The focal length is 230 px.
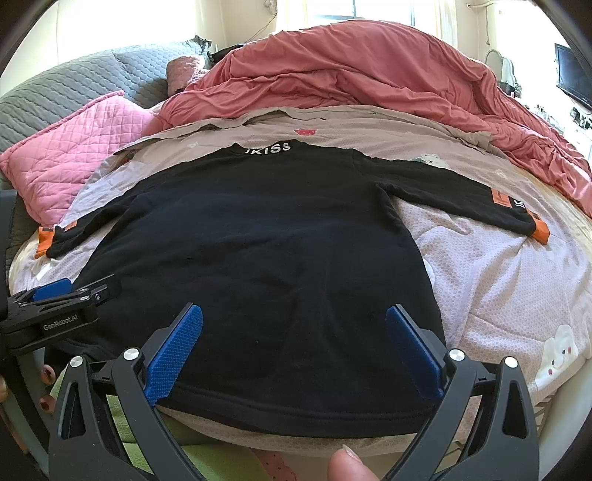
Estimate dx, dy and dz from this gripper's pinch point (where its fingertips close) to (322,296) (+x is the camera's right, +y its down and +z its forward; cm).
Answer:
(2.1, 0.6, 4.9)

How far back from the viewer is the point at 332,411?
0.379ft

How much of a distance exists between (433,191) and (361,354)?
0.875 ft

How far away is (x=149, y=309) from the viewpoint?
0.581 feet

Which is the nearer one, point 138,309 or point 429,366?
point 429,366

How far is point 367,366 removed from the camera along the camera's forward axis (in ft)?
0.442

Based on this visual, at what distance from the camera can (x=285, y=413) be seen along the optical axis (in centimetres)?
11.7

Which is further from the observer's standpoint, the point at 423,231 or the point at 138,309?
the point at 423,231

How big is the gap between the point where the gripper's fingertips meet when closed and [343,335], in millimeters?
52

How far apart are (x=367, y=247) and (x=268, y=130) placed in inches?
17.43

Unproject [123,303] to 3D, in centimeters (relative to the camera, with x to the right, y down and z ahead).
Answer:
(-17.9, 6.3, 18.2)

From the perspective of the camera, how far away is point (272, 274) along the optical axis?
198 mm

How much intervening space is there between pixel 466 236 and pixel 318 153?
0.291 m

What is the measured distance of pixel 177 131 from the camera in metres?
0.576

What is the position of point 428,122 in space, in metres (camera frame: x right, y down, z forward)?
(0.379, -0.341, 0.489)

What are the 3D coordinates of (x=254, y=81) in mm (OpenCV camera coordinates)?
(-129, -527, 591)

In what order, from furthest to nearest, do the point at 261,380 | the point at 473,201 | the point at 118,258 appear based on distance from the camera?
the point at 473,201
the point at 118,258
the point at 261,380

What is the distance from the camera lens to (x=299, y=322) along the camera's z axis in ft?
0.537

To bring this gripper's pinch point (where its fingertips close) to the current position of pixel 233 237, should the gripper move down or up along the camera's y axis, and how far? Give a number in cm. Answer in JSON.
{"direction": "up", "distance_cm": 4.3}

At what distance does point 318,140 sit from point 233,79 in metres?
0.444

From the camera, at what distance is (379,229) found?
0.782 ft

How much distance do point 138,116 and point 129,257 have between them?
785 millimetres

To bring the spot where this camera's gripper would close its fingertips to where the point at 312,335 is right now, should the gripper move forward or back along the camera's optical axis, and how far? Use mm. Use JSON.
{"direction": "forward", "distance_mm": 27}

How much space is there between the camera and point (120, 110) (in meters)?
0.589

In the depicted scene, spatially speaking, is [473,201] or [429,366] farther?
[473,201]

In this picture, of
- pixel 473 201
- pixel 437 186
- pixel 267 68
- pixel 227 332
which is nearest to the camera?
pixel 227 332

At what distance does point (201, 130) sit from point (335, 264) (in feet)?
2.057
